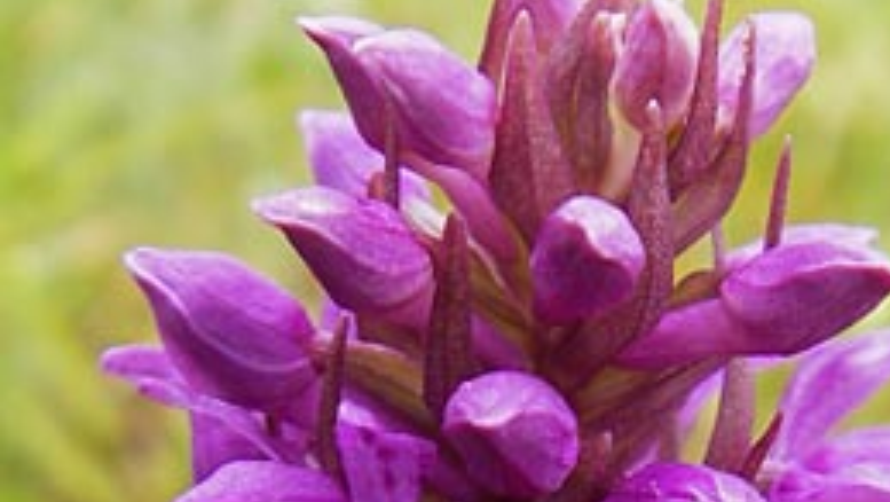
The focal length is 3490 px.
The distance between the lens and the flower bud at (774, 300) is 16.7 cm.
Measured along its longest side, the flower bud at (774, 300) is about 1.4 cm.
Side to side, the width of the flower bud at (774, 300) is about 0.5 cm.
